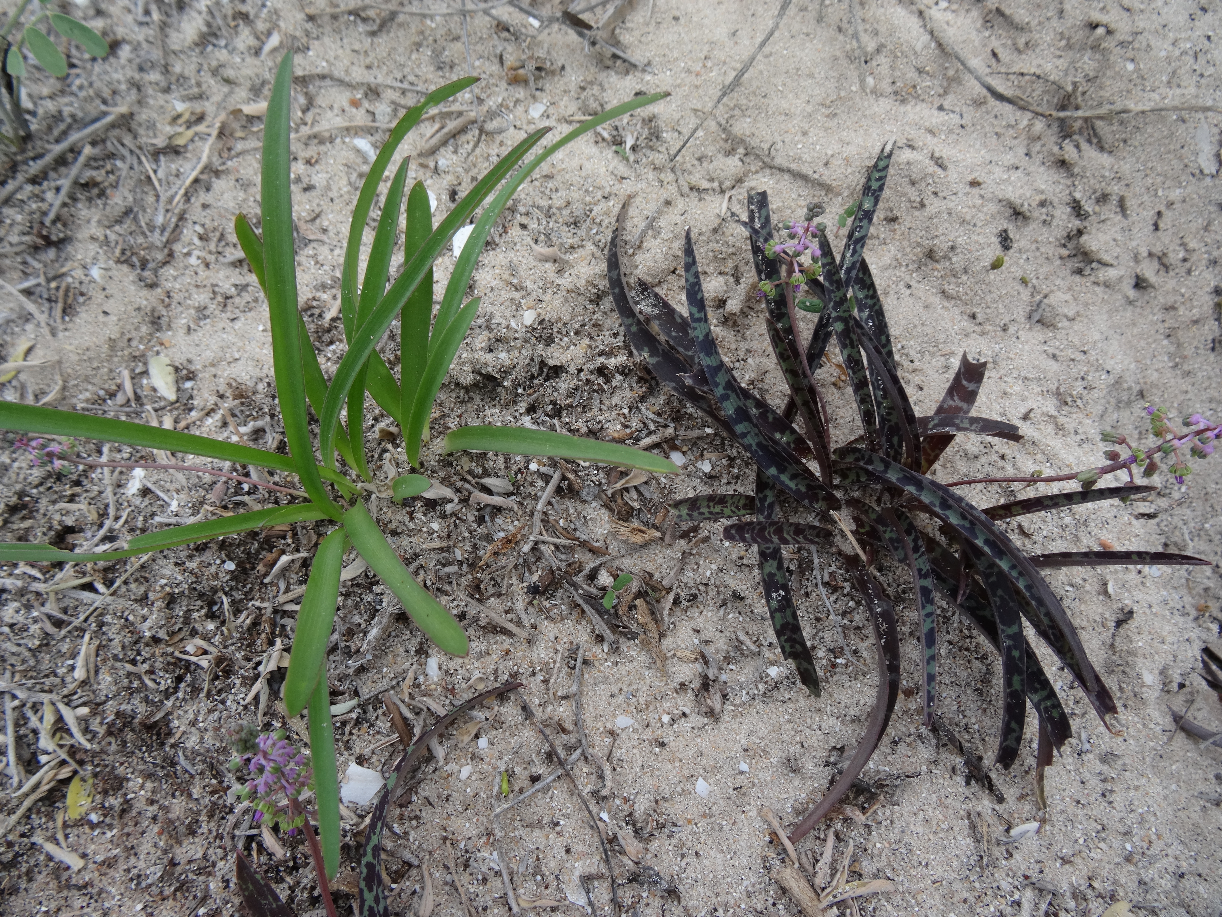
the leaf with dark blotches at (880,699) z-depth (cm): 21
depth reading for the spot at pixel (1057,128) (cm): 27
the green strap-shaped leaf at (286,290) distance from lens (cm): 18
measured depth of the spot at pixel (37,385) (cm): 23
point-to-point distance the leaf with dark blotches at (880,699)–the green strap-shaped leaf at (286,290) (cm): 19
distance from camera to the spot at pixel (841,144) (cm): 26
